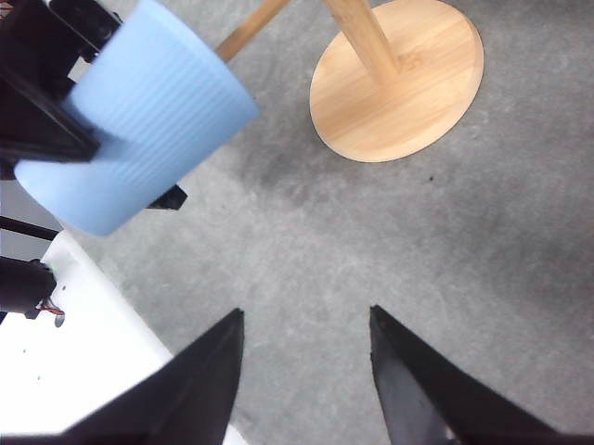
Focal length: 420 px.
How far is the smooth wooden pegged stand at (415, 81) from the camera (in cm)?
37.2
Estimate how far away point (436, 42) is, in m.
0.341
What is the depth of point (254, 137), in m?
0.428
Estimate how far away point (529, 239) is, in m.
0.279
